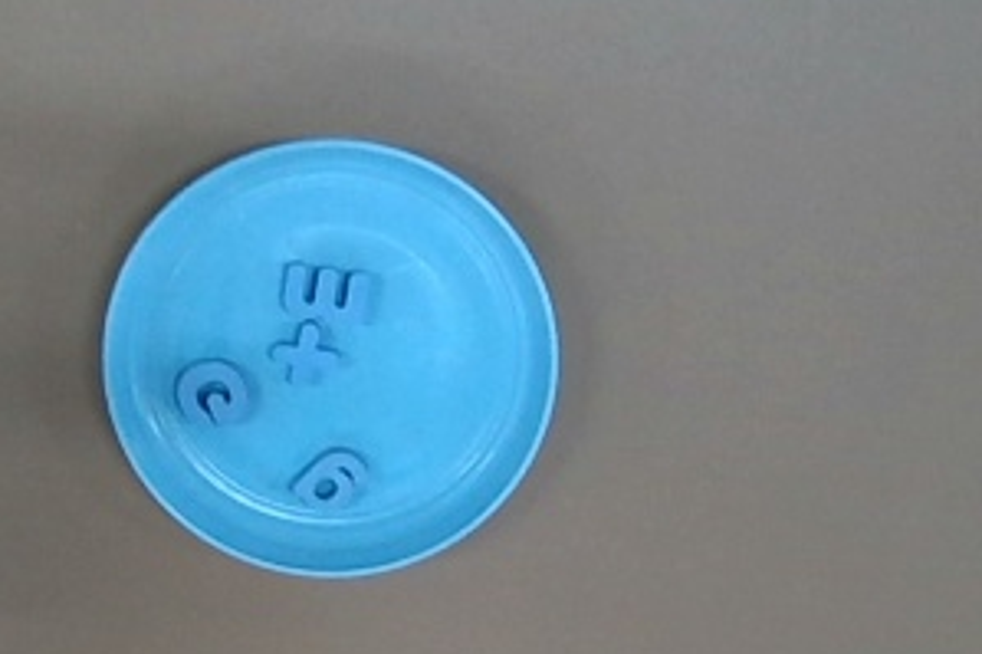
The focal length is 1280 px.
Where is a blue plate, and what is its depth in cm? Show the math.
Position in the image: (330, 313)
Edges: (106, 358), (556, 358)
Size in pixels = 556 - 106 = 450 px
True size: about 19.4 cm
Depth = focal length * true size / size in pixels = 1280 * 19.4 / 450 = 55.2 cm
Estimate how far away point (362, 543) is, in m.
0.585
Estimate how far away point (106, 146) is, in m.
0.543
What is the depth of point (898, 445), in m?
0.589
